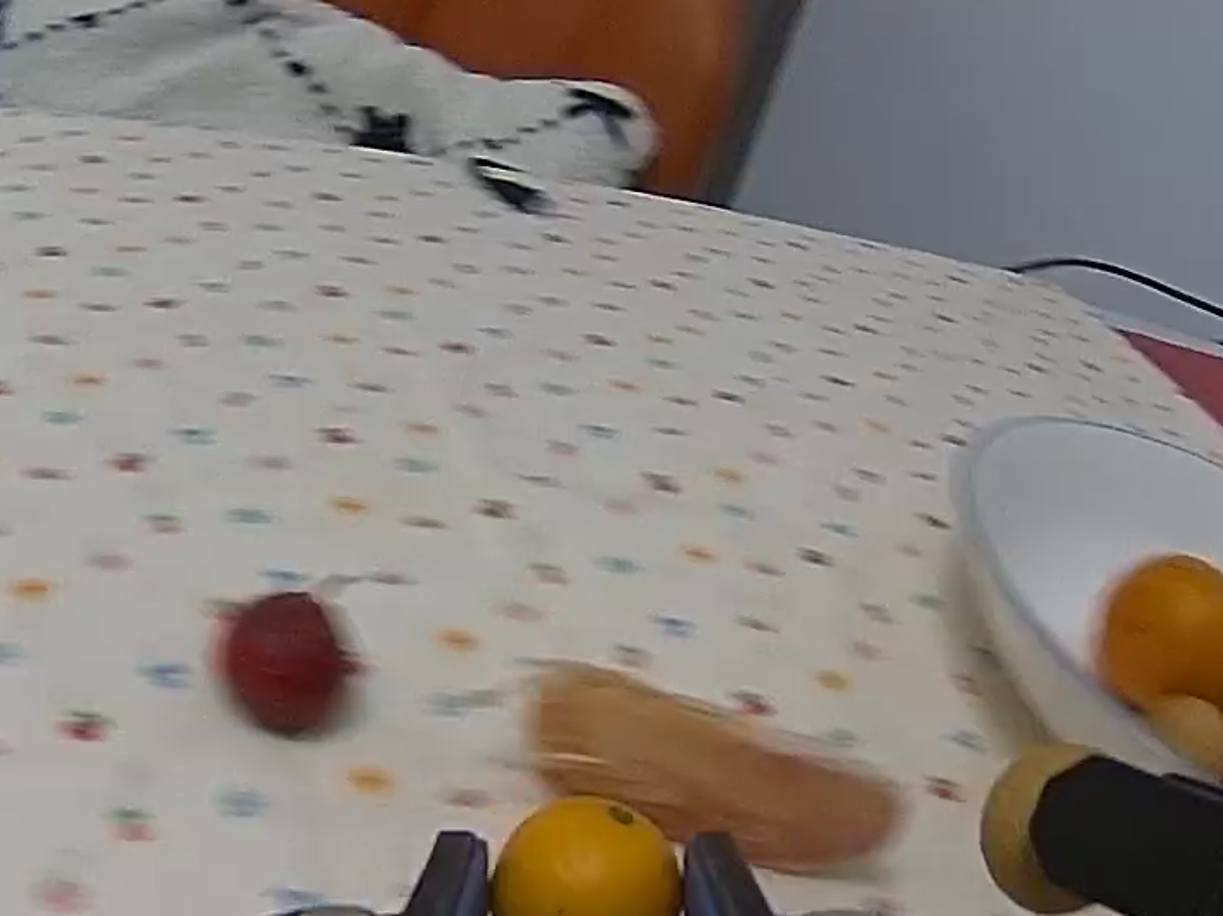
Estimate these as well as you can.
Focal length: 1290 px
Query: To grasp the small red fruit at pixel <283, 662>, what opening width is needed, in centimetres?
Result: Roughly 2.3 centimetres.
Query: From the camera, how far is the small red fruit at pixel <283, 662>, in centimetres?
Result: That's 22.7 centimetres.
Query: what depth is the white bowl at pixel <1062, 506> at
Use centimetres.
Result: Roughly 36.5 centimetres.
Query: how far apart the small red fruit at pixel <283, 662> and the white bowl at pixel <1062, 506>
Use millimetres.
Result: It comes to 241 millimetres.
